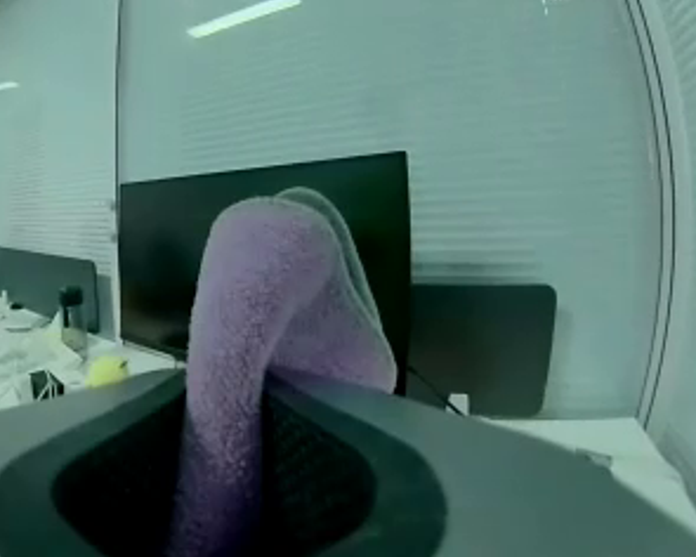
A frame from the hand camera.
the point at [95, 270] further from lens than the point at [421, 121]

Yes

Guess how far the point at [31, 258] is from the lens. [centimetres]

Approx. 102.8 cm

How distant is the point at [197, 371] from the point at [421, 121], in centimetres?

Approx. 67.6 cm

Which sits further from the lens, the point at [197, 371] or the point at [319, 93]?

The point at [319, 93]

